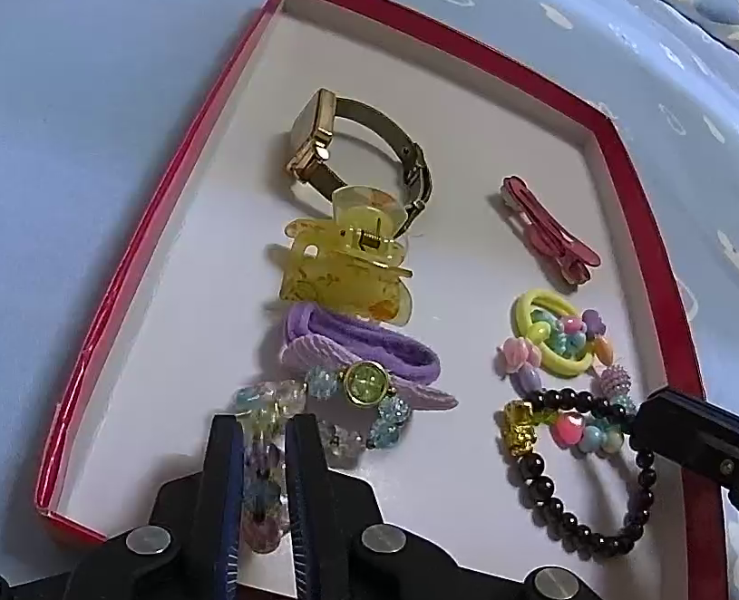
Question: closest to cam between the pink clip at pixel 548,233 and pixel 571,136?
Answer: the pink clip at pixel 548,233

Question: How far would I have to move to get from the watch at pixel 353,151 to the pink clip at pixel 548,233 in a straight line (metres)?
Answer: about 0.093 m

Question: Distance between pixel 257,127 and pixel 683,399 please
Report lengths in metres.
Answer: about 0.190 m

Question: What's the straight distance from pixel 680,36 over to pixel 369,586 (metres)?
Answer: about 0.998 m

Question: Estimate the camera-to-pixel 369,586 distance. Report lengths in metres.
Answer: about 0.073 m

